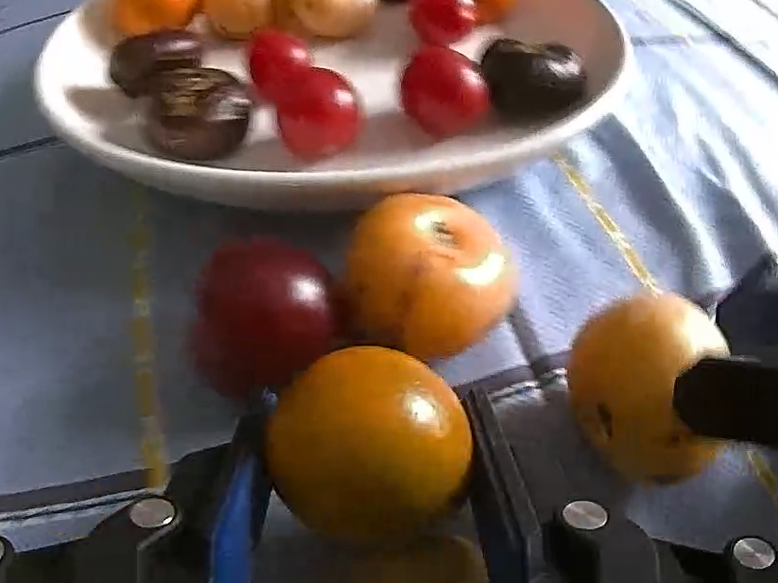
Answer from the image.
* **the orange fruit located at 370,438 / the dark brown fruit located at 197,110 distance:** 135 mm
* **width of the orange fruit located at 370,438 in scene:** 35 mm
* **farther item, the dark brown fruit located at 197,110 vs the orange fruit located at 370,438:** The dark brown fruit
